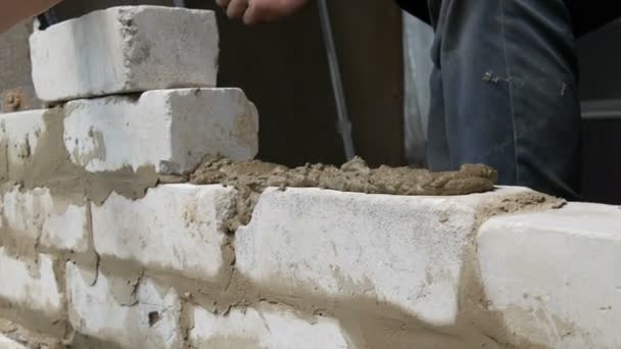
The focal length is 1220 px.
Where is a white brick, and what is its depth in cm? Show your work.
Position in the image: (364, 247)
Edge pixels: (235, 241), (527, 192)
Size in the image = √((527 − 235)² + (241 − 192)²) = 296 px
True size ≈ 25.0 cm
Distance from the camera = focal length × true size / size in the image = 1220 × 25.0 / 296 = 103.0 cm
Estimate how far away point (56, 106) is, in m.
1.477
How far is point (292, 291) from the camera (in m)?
1.112
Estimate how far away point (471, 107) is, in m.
1.170
